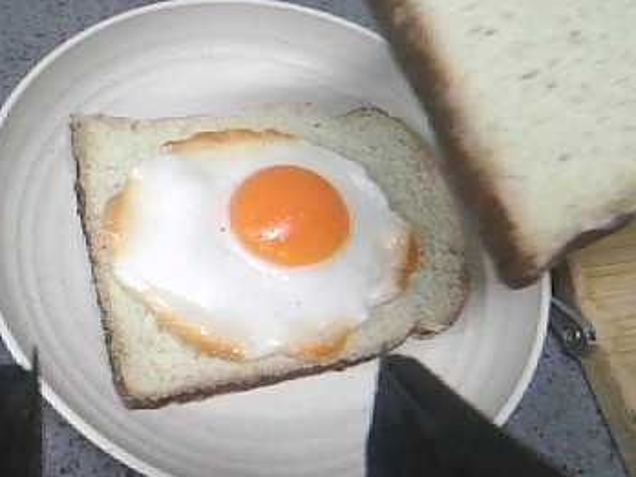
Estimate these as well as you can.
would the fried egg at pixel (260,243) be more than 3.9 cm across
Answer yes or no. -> yes
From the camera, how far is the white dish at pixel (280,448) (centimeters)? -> Maybe 28.5 cm.
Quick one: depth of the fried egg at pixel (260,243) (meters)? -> It's roughly 0.297 m from the lens.
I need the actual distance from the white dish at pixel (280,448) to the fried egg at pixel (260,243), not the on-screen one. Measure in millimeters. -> Estimated: 66 mm.
